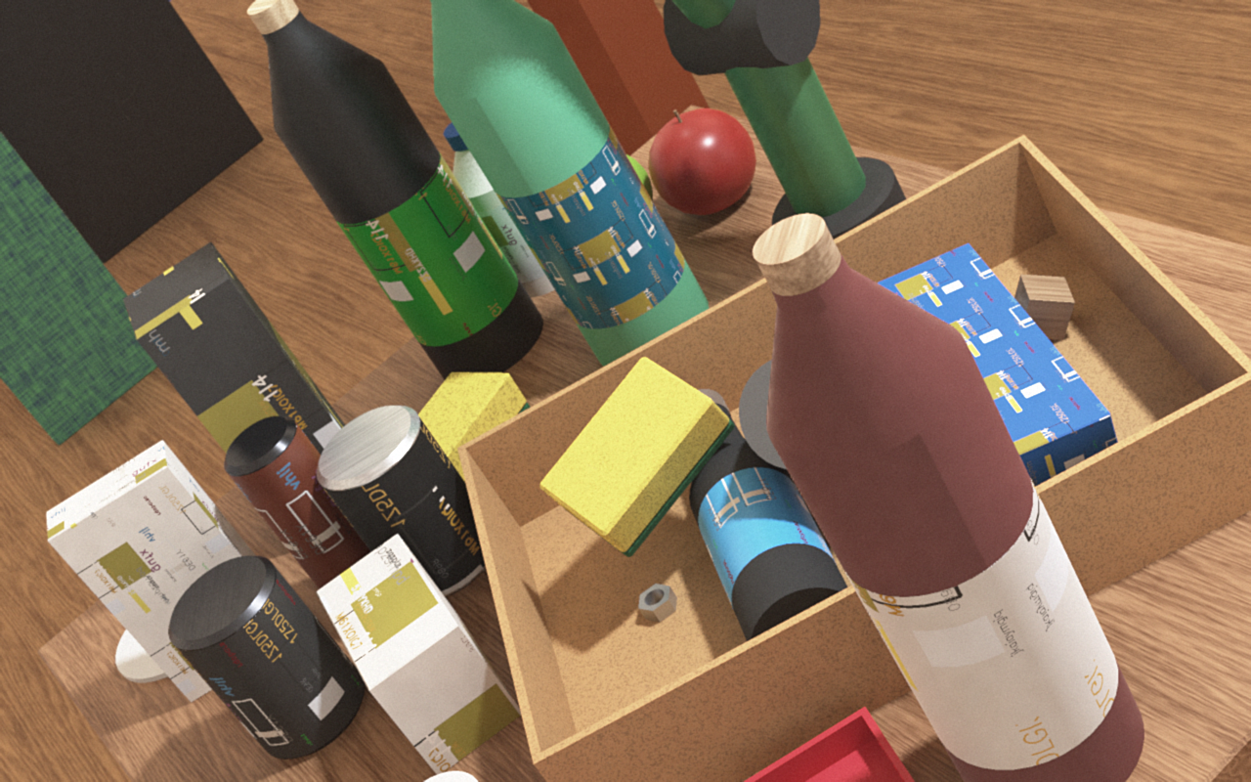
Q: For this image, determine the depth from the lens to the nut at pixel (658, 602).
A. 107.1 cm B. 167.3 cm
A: A
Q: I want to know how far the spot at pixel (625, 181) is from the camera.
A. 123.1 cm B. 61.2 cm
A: A
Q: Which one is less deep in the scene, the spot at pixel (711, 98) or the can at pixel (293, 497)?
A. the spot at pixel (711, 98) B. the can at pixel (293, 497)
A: B
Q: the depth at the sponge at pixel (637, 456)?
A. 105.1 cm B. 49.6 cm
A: A
